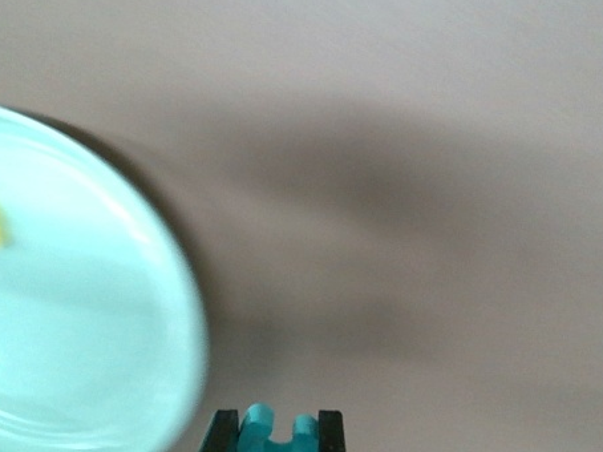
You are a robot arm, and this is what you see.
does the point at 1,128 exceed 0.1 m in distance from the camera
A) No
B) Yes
B)
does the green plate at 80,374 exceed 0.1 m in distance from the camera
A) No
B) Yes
B)
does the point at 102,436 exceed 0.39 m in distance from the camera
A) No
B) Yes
A)
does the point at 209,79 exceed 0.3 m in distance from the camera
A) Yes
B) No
B)
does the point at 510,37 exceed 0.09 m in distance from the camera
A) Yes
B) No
A)
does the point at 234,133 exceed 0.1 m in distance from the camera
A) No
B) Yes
B)
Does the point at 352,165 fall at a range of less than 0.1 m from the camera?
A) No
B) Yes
A)
